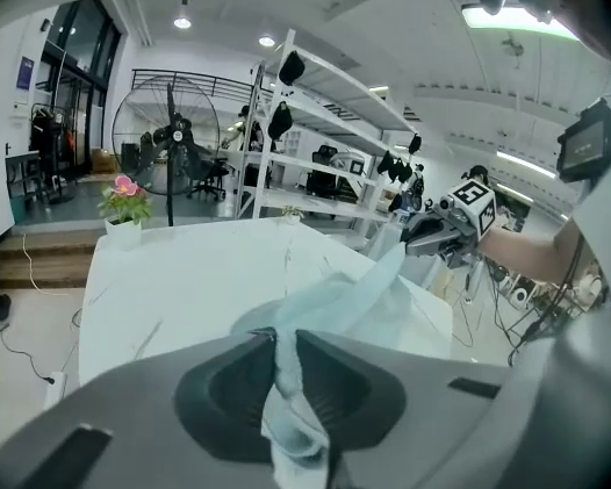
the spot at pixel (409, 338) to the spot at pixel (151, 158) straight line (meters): 1.38
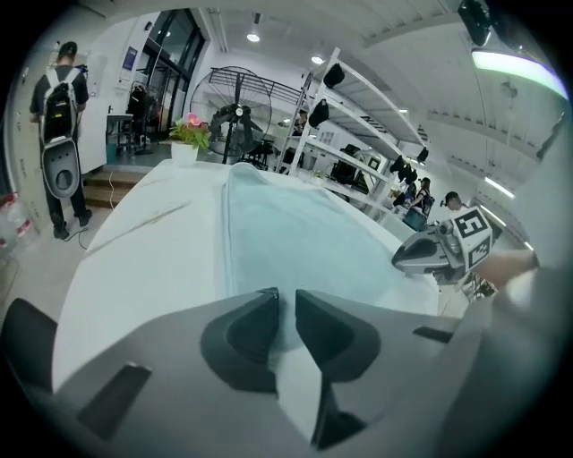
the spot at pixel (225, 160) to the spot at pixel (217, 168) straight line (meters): 0.98
